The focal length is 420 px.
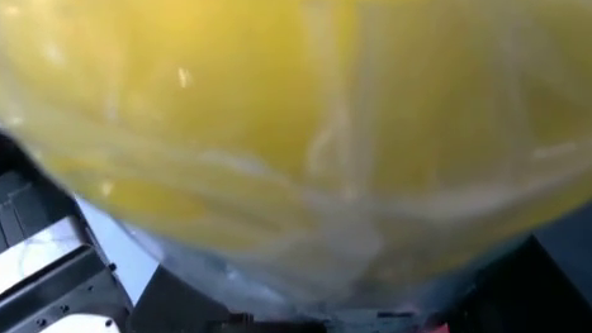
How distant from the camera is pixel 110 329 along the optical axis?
1.503ft

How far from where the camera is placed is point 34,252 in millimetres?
494

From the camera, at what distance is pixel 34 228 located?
515mm

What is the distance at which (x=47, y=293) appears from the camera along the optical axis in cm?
48.0

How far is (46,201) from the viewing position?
21.57 inches

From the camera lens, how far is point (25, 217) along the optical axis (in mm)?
525

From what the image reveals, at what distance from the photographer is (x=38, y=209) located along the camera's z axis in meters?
0.536

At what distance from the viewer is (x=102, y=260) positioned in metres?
0.506
